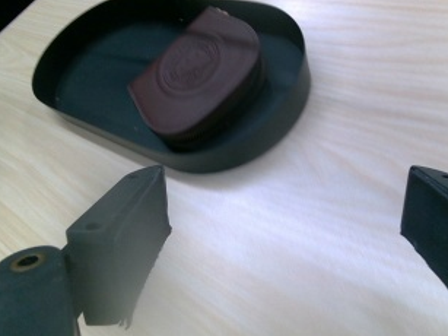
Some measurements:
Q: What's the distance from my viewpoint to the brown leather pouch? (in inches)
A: 9.4 in
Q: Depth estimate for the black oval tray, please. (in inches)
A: 13.1 in
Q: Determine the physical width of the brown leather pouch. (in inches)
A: 4.2 in
